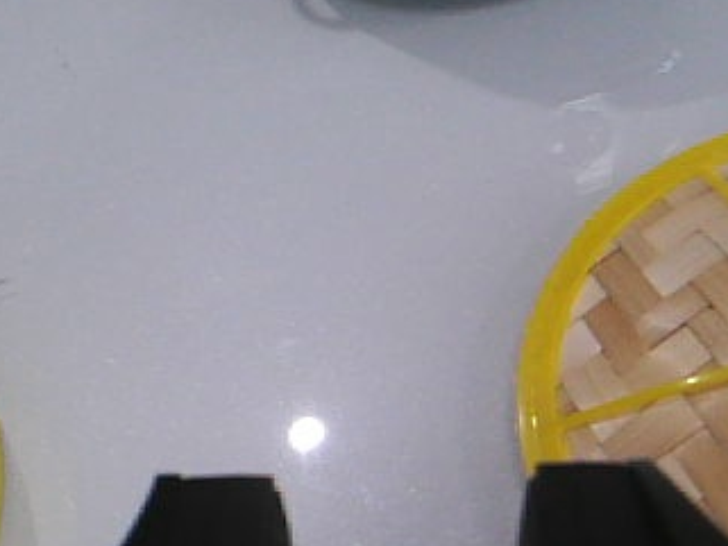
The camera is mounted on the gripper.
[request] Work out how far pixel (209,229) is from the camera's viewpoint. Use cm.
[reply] 48.2 cm
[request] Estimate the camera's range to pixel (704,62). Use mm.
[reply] 466 mm
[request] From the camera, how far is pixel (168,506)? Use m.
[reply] 0.104 m
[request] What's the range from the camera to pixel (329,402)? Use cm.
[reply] 41.8 cm
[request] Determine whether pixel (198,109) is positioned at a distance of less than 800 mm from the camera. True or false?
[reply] True
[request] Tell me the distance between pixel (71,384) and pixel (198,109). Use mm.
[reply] 148 mm
